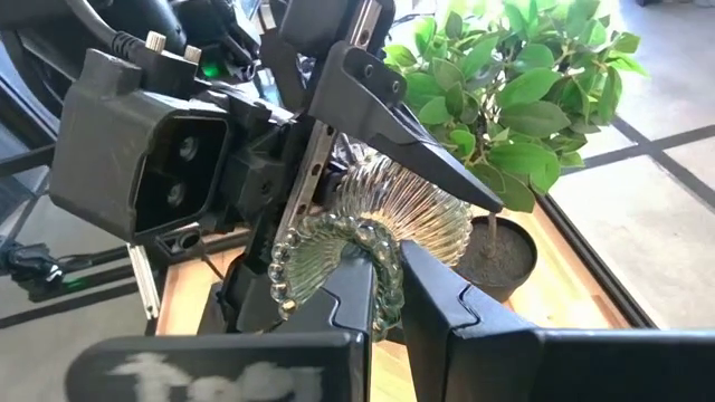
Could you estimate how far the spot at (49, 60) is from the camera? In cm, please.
15.4 cm
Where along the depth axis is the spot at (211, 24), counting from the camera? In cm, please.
19.9 cm
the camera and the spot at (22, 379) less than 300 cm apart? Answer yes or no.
yes
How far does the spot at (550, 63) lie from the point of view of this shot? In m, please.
0.272 m
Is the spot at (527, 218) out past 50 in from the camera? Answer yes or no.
no
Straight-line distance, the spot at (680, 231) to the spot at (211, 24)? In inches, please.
78.1 in
